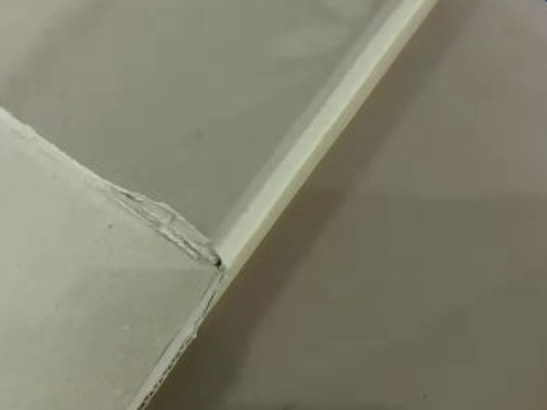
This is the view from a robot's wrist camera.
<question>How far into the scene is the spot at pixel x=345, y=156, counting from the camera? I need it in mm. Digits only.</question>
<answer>295</answer>
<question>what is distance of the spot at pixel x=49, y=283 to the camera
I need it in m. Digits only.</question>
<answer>0.154</answer>
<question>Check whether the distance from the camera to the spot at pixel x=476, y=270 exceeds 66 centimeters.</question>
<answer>no</answer>
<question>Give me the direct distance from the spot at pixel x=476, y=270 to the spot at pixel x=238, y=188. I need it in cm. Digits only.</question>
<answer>11.0</answer>
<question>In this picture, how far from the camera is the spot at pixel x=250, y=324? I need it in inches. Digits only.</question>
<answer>10.5</answer>
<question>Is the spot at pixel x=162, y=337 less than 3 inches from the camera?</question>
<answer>no</answer>
